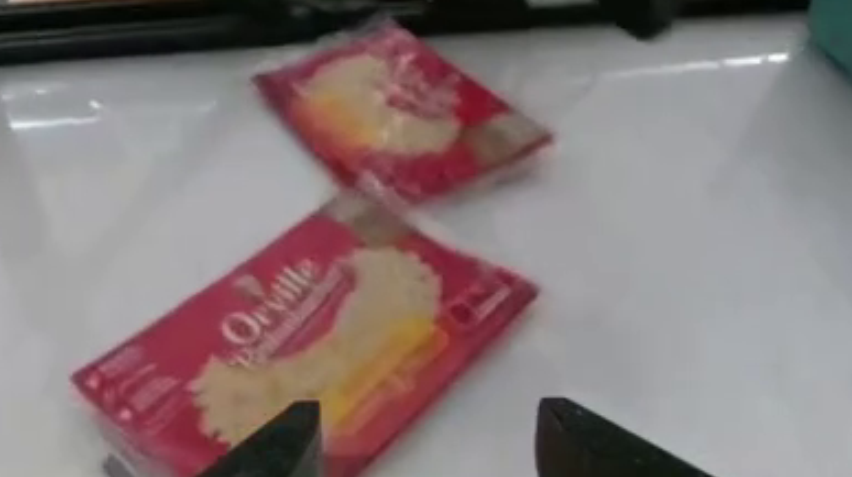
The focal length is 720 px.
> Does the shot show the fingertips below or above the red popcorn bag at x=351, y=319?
Below
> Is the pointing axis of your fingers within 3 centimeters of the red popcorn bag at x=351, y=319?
No
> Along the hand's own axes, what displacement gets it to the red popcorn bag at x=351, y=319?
Left: 1.3 centimeters; down: 4.8 centimeters; forward: 16.5 centimeters
